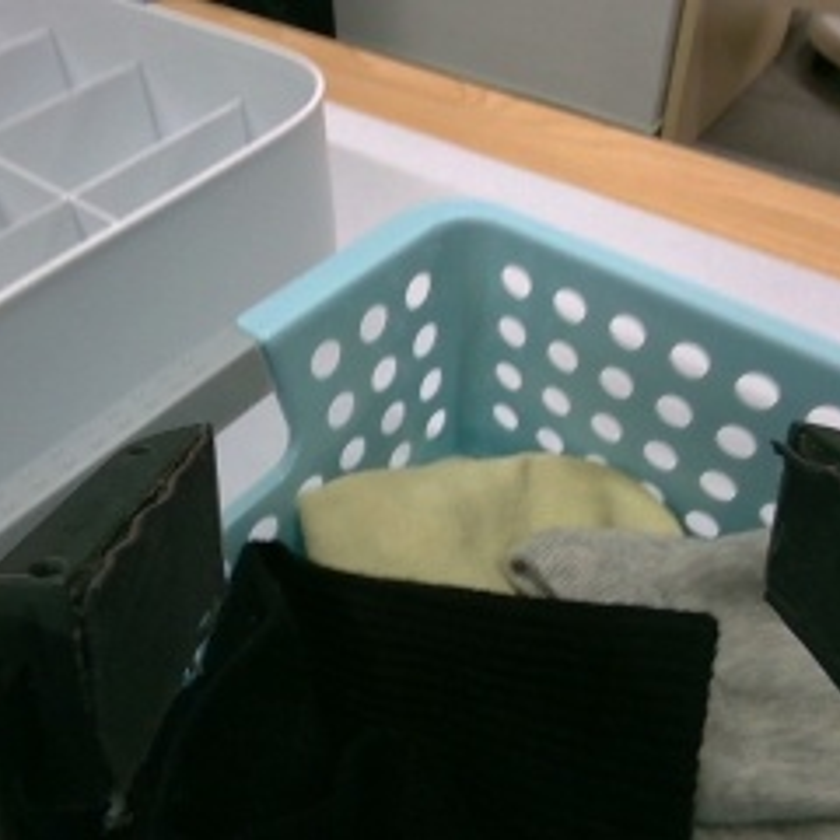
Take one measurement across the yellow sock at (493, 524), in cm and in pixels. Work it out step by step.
Real size ≈ 8.9 cm
Opposite edges: (301, 541), (667, 510)
Size in pixels = sqrt((667 - 301)^2 + (541 - 510)^2) = 367 px
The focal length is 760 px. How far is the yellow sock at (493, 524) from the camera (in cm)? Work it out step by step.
Distance = focal length * real size / size in pixels = 760 * 8.9 / 367 = 18.4 cm
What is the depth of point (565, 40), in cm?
137.2
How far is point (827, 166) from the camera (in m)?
1.397
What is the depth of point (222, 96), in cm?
28.5
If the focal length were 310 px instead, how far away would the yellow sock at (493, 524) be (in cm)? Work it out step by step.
Distance = focal length * real size / size in pixels = 310 * 8.9 / 367 = 7.5 cm
